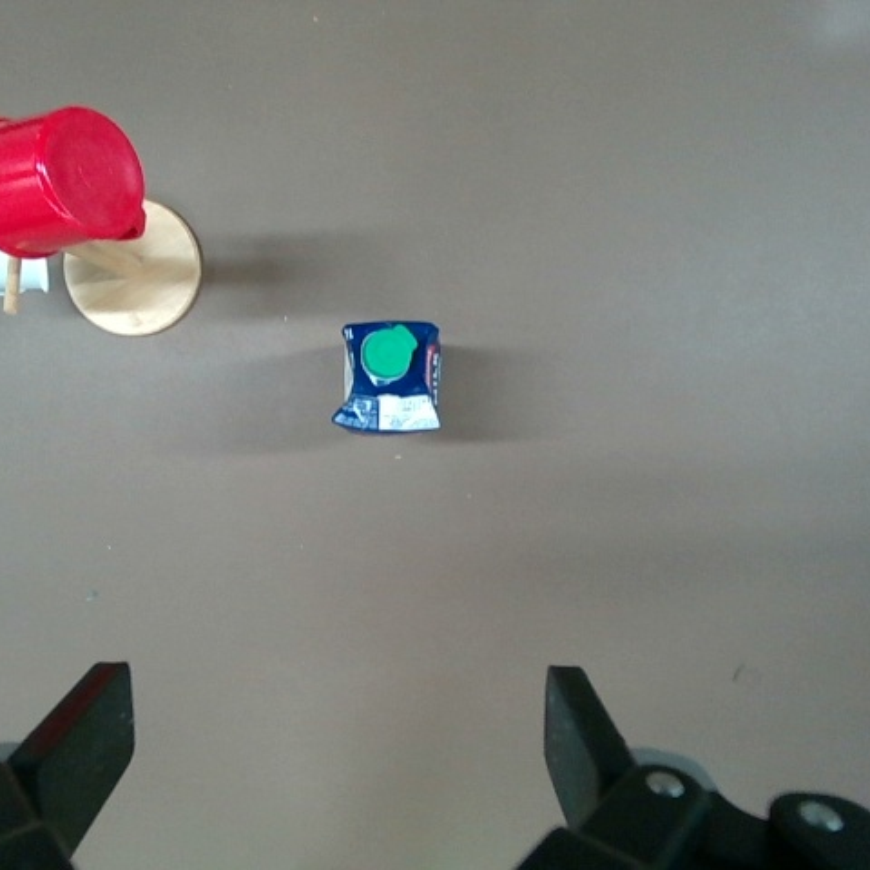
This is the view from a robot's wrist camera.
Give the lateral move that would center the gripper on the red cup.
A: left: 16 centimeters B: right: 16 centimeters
A
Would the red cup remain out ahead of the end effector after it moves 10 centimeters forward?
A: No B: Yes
B
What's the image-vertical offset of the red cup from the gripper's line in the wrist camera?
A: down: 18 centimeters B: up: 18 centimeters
B
